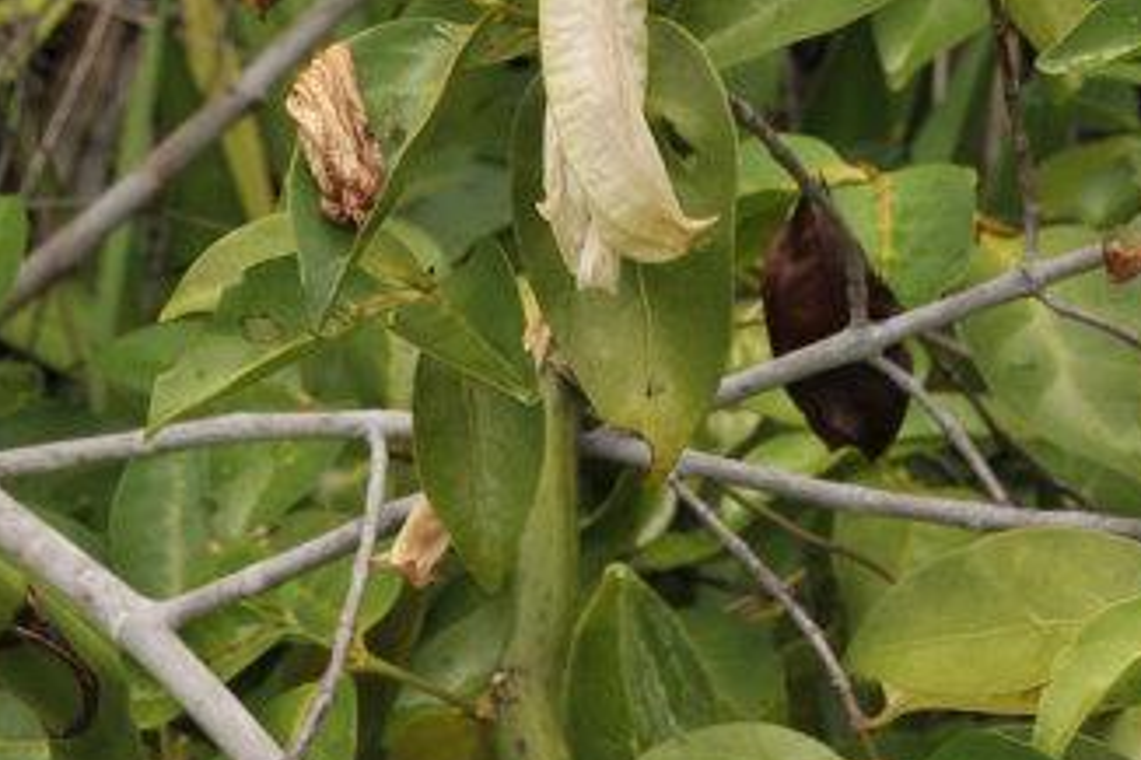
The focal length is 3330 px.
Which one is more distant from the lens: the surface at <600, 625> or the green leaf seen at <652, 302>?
the surface at <600, 625>
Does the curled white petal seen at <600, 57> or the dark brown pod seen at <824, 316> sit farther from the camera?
the dark brown pod
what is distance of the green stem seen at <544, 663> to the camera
449 mm
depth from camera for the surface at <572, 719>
463 mm
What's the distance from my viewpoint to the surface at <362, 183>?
387 mm
